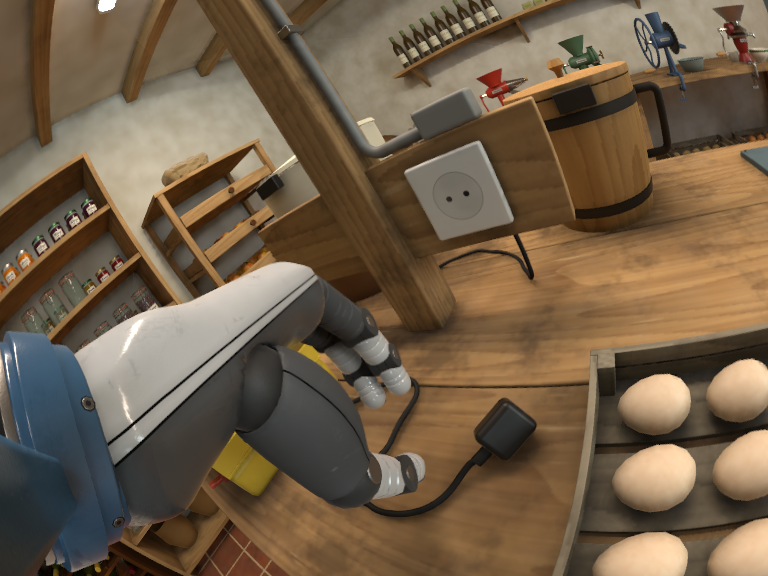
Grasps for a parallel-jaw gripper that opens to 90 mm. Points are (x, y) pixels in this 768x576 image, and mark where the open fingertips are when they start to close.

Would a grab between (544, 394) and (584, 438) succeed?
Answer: No

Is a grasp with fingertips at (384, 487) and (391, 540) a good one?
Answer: No

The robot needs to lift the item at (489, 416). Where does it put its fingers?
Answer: [[456, 448], [492, 493]]

